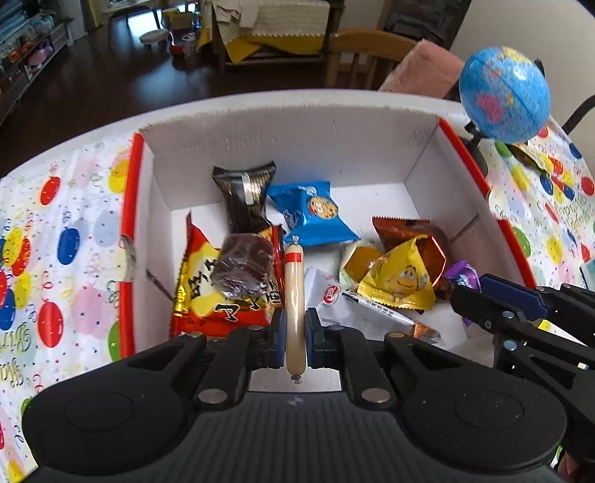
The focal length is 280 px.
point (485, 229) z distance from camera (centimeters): 20.1
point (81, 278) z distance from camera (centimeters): 21.8
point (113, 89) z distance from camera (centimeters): 152.5
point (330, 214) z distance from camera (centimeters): 23.7
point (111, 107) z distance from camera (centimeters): 141.8
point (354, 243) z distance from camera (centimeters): 23.9
